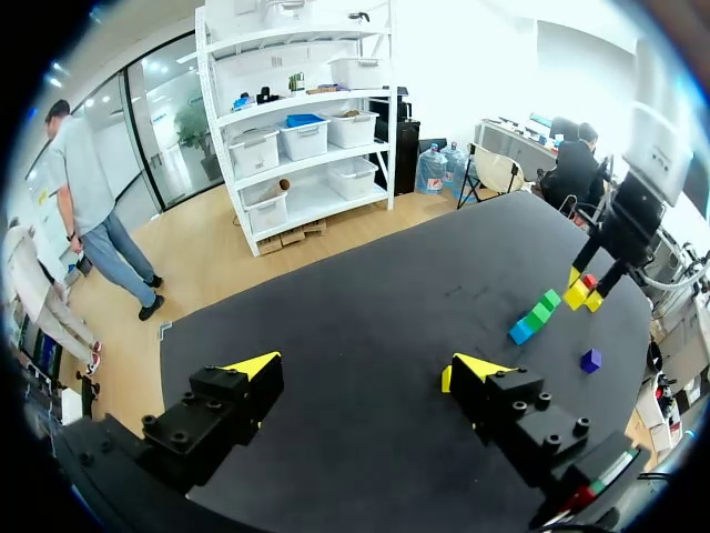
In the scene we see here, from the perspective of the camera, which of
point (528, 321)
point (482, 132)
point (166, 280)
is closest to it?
point (528, 321)

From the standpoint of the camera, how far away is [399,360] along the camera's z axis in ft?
1.00

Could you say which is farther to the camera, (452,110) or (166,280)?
(452,110)

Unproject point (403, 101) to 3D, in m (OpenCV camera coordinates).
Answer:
(0.313, -1.404, 1.544)

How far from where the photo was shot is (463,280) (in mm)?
405

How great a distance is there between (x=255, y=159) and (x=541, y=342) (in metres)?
1.43

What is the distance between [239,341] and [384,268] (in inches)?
11.15

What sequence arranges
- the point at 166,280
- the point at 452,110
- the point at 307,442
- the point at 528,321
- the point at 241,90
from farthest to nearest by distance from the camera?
the point at 452,110
the point at 166,280
the point at 241,90
the point at 528,321
the point at 307,442

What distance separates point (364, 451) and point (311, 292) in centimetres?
26.3

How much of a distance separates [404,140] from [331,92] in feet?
2.50

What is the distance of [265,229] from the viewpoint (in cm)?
144.0

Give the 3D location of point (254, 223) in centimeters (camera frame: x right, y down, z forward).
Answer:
(-72.1, -31.0, 138.0)

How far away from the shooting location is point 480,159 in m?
1.39

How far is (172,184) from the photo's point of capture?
6.704 feet

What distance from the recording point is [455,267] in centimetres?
42.8

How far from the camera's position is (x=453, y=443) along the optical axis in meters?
0.22

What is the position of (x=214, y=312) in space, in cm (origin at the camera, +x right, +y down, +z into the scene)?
(-27.0, 7.4, 35.2)

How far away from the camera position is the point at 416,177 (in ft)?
6.39

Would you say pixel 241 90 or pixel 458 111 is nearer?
pixel 241 90

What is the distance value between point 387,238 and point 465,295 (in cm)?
20.0

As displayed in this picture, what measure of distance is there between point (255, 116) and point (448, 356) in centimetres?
175.0

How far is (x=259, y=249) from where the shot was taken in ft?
4.85

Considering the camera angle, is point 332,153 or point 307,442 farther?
point 332,153
